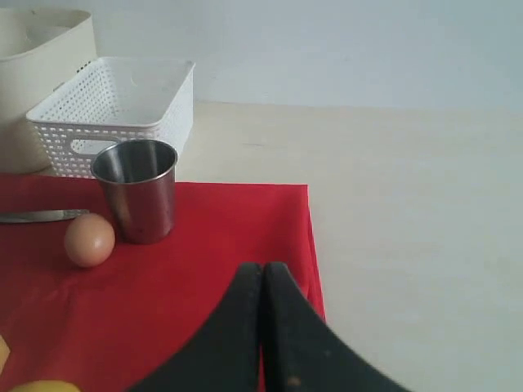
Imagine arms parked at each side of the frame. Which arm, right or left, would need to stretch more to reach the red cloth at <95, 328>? Right
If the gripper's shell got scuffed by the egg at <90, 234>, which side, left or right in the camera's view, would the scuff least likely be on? Right
